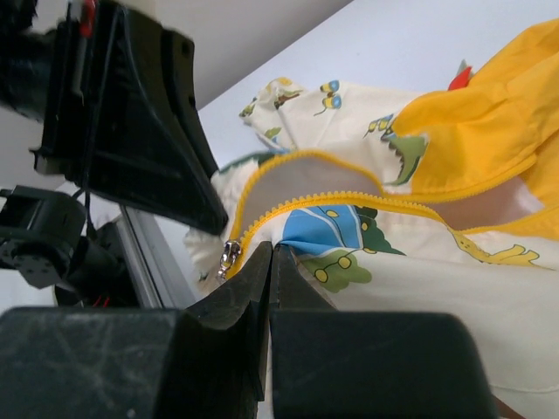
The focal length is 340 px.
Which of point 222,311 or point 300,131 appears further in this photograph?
point 300,131

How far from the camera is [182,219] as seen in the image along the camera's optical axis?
0.187 m

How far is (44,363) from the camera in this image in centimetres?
3.1

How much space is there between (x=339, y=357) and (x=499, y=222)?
0.330 m

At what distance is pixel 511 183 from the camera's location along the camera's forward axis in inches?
12.32

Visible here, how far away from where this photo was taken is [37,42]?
0.188m

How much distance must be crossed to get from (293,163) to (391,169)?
158 millimetres

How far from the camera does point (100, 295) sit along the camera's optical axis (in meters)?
0.410

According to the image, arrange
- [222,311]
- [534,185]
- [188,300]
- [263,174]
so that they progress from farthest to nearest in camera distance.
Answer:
[188,300] > [534,185] > [263,174] > [222,311]

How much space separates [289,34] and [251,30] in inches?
3.52

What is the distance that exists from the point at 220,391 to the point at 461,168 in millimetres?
331

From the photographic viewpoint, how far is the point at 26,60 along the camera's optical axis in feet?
0.617

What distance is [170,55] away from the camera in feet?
0.646

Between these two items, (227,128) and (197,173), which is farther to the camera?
(227,128)

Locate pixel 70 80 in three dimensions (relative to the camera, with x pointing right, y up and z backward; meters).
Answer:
(-0.113, 0.066, -0.177)

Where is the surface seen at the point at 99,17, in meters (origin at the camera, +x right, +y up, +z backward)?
(-0.093, 0.094, -0.168)

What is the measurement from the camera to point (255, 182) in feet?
0.569
